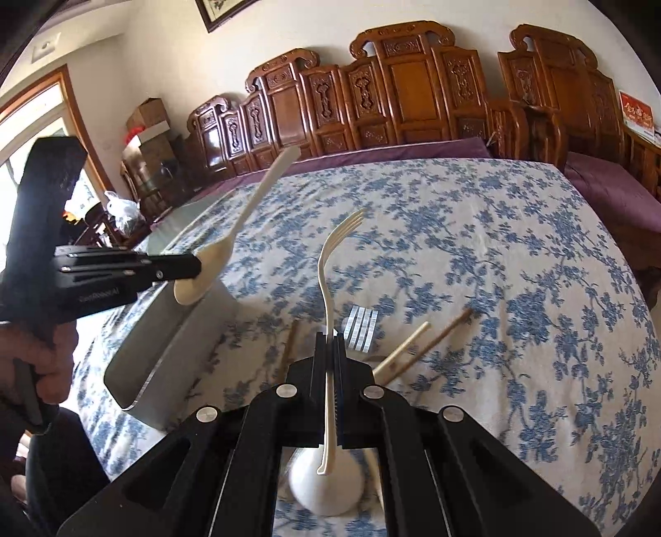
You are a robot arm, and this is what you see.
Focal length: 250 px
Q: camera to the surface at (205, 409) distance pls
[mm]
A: 65
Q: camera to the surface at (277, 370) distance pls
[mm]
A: 233
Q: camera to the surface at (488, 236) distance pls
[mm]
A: 280
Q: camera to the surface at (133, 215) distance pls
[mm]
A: 1507
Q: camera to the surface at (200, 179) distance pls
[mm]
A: 1785
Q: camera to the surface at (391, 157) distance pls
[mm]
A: 917
